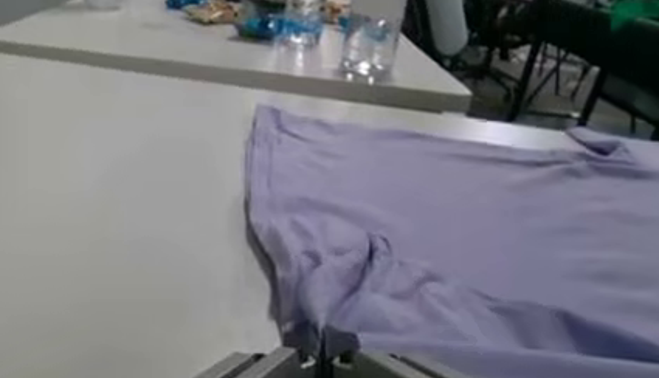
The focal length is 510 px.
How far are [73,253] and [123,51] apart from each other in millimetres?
409

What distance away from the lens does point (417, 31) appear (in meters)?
2.35

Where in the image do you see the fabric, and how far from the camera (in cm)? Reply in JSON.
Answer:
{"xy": [490, 271], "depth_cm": 30.3}

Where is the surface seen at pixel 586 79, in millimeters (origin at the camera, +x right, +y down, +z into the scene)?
(1966, -833, 4123)

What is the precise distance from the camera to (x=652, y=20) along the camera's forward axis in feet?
7.37

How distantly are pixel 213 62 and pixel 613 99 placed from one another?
2889mm

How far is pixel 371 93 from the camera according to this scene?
622 millimetres

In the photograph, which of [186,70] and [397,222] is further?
[186,70]

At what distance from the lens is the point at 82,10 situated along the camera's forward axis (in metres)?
0.76

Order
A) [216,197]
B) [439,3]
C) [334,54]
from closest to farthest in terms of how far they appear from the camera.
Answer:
[216,197], [334,54], [439,3]

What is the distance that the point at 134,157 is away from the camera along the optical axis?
1.150ft

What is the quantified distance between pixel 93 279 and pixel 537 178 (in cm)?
34.8

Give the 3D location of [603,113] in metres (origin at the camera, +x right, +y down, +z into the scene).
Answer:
(1.930, -0.526, 3.791)

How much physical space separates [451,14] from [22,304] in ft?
7.19

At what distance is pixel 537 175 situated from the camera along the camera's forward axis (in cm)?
43.6

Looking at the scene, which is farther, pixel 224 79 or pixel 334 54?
pixel 334 54

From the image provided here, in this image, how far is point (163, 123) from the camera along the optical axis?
41.2 centimetres

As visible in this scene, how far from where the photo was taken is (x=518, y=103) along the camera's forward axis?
10.621ft
